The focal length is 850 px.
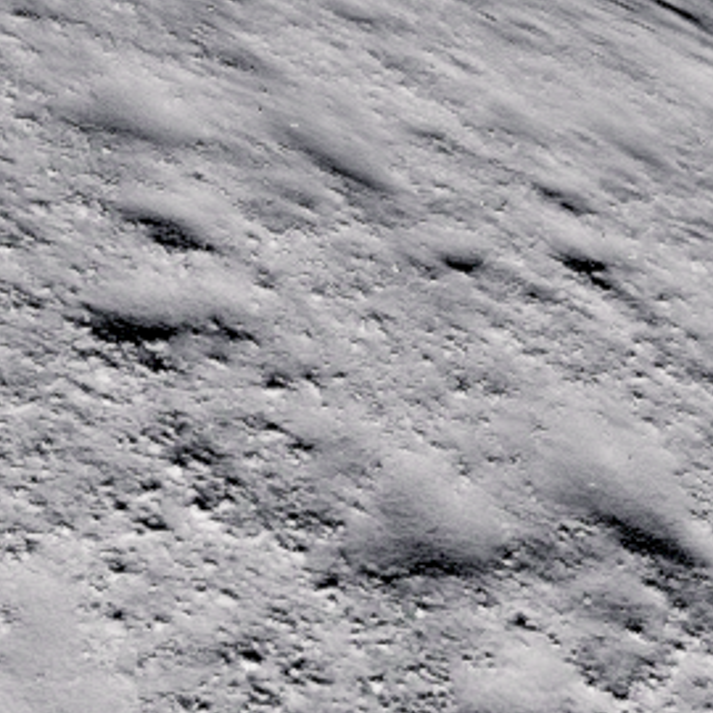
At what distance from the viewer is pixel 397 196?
7.60 m

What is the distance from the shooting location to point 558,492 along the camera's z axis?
5572mm

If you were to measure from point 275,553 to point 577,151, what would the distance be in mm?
6505

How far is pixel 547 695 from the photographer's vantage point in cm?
443

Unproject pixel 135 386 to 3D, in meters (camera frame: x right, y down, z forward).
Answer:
(-1.20, 0.20, 5.18)

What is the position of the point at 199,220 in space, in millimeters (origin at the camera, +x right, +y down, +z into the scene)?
(-1041, -938, 6474)

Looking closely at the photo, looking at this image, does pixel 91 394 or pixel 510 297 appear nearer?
pixel 91 394

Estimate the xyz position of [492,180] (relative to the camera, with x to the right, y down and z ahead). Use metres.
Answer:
(1.38, -1.70, 8.34)

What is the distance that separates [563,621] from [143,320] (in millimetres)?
3152

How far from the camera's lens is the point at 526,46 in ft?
36.2

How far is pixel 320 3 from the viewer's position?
9.89m

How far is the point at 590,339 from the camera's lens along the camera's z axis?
6.97 meters

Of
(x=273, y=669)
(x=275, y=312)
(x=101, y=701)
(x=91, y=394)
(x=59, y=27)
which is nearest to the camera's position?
(x=101, y=701)

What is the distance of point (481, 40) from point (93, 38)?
4831mm

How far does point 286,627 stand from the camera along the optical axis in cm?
432

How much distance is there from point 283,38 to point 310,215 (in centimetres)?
287

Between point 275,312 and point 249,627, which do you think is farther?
point 275,312

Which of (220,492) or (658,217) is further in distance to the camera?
(658,217)

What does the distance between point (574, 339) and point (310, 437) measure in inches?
107

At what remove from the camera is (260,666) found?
4.13 m

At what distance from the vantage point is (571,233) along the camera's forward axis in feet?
26.6

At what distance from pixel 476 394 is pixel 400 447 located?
89 cm

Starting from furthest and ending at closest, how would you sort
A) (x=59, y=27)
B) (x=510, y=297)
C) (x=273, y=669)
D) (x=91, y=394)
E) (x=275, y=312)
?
(x=59, y=27) → (x=510, y=297) → (x=275, y=312) → (x=91, y=394) → (x=273, y=669)
